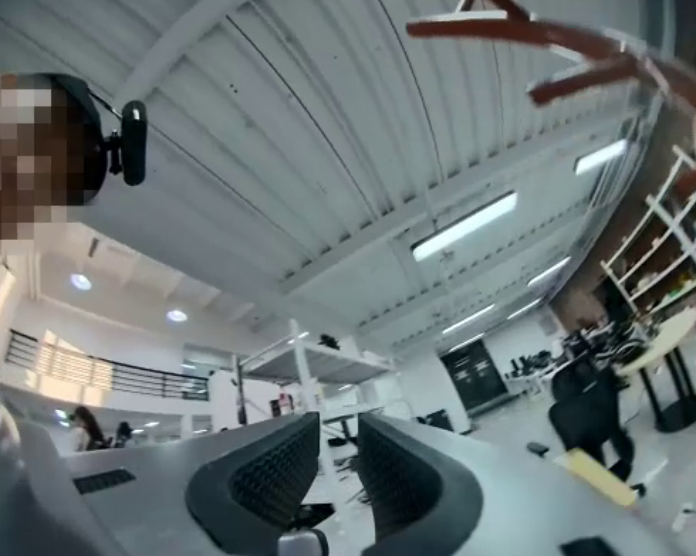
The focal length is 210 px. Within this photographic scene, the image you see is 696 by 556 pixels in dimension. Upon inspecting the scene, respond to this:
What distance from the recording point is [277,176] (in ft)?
4.693

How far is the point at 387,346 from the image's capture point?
14.068 feet

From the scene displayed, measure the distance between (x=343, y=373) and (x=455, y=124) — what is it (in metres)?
2.400

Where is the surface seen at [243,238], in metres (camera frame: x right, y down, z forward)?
(-0.879, -0.346, 1.713)

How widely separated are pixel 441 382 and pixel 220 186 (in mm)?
5311

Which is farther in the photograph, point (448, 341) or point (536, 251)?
point (448, 341)

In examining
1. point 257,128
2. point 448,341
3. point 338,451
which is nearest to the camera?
point 257,128

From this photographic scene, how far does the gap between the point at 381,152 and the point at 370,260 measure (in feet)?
3.857

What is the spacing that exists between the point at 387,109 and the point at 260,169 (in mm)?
938

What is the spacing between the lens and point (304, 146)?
1332mm

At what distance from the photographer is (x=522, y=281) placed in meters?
3.869

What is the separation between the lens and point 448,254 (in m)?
2.263

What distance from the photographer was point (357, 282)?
2678 mm

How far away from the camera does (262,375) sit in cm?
144.4

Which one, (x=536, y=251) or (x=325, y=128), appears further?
(x=536, y=251)

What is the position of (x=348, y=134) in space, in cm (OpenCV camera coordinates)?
(1.1, -98.5, 135.1)

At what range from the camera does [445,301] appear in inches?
144.16

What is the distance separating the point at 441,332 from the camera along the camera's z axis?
4106 millimetres

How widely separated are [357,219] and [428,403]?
175.25 inches

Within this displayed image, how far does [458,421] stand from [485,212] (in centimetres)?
455.3

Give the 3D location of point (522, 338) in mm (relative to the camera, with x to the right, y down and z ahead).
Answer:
(4154, 1316, 4201)

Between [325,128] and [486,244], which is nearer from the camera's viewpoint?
[325,128]

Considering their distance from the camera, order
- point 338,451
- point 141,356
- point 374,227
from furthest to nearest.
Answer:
point 141,356 > point 374,227 > point 338,451
